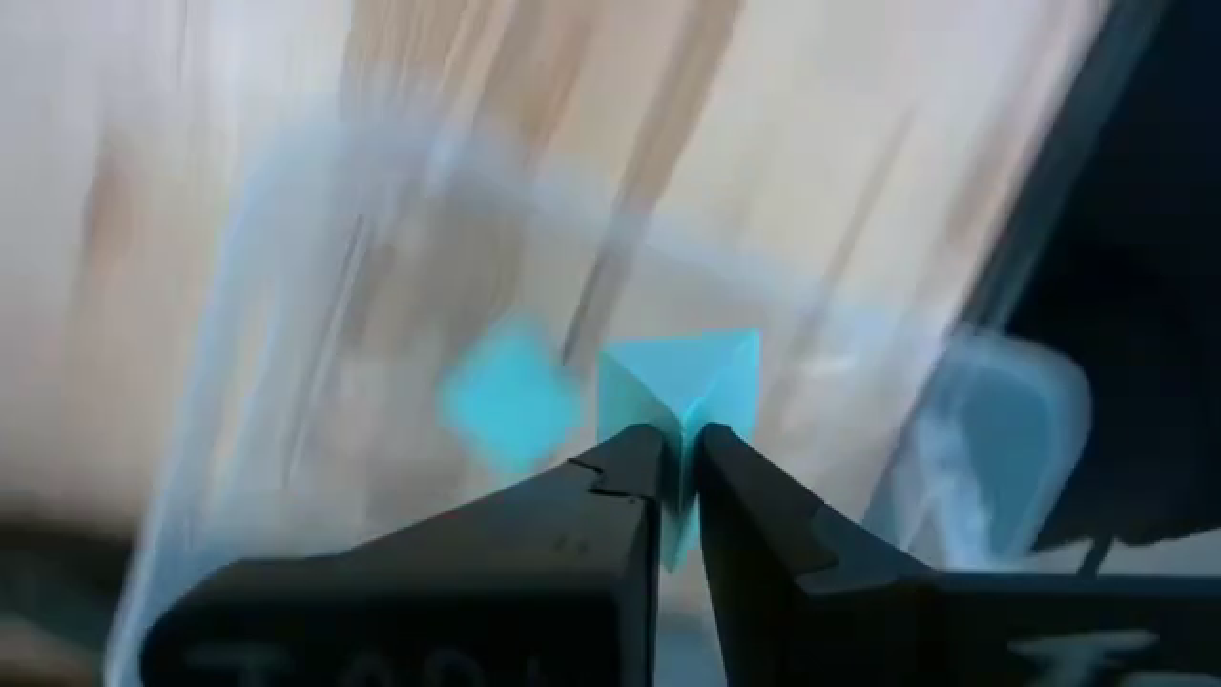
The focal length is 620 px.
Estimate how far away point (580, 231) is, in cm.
20.4
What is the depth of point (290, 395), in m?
0.19
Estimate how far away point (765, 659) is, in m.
0.07
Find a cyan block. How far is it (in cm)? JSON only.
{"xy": [510, 397], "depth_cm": 21.3}
